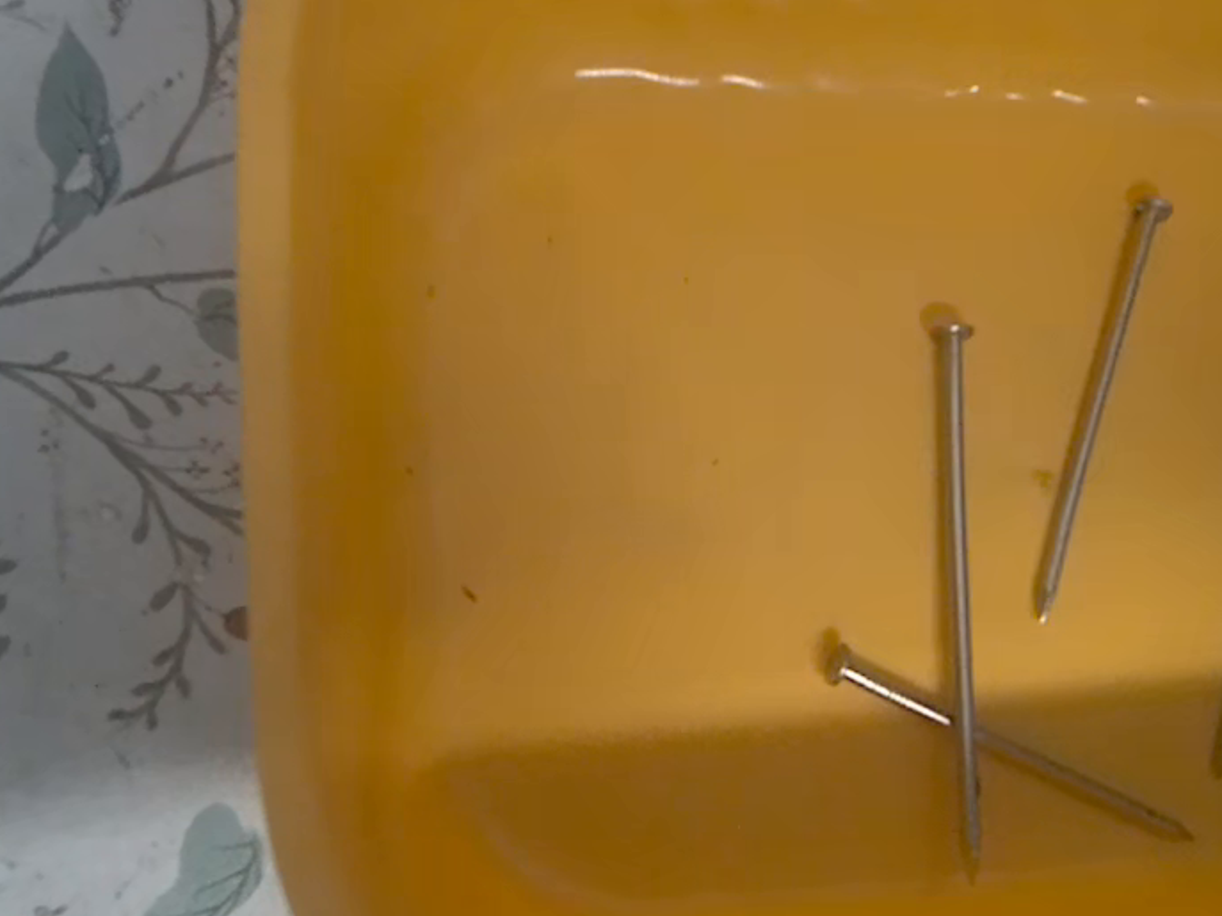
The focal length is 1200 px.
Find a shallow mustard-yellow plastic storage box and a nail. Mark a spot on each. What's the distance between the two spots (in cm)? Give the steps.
Shallow mustard-yellow plastic storage box: pixel (751, 8), depth ~ 19.2 cm
Nail: pixel (1155, 208), depth ~ 21.7 cm
Offset across the image ~ 7.7 cm
Depth offset = 21.7 - 19.2 = 2.5 cm
Straight-line distance = sqrt(offset across the image**2 + depth offset**2) = sqrt(7.7**2 + 2.5**2) = 8.1 cm
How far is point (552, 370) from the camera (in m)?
0.193
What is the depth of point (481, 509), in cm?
19.0
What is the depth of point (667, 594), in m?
0.196
